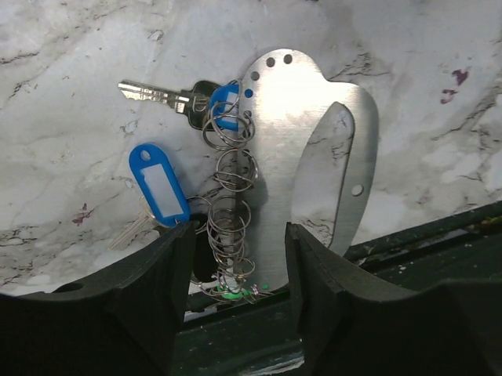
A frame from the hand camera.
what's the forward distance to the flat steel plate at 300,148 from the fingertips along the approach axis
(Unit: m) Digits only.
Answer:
0.047
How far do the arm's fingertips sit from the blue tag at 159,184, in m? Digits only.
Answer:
0.050
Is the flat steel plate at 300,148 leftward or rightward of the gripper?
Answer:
right
